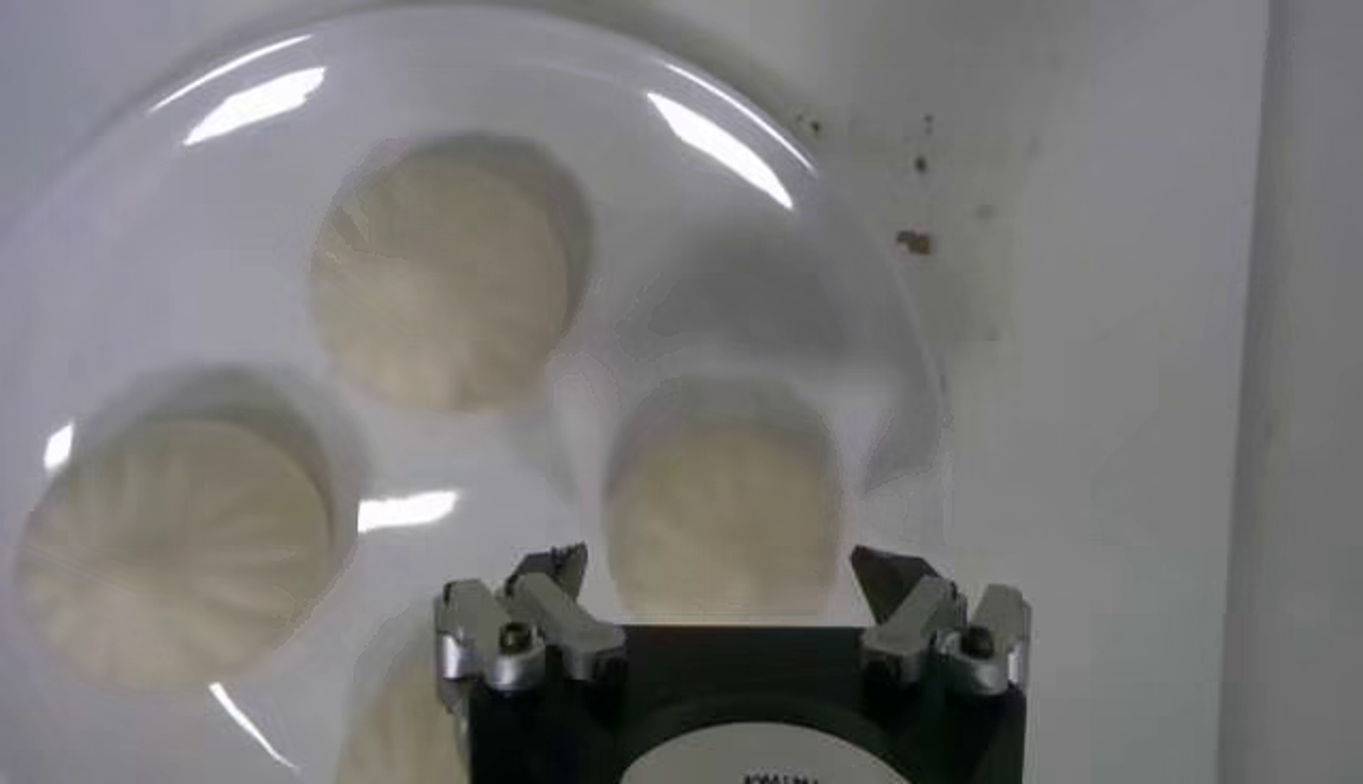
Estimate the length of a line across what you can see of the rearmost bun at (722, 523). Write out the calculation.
Actual size ≈ 8.7 cm
Edge pixels: (608, 523), (838, 523)
Size in the image = 838 - 608 = 230 px
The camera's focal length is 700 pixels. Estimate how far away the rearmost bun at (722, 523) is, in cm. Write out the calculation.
Distance = focal length × actual size / size in the image = 700 × 8.7 / 230 = 26.5 cm
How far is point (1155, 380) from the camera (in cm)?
28.9
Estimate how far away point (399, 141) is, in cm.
23.0
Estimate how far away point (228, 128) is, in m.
0.216
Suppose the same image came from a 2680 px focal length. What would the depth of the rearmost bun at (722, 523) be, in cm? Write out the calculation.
Distance = focal length × actual size / size in the image = 2680 × 8.7 / 230 = 101.4 cm
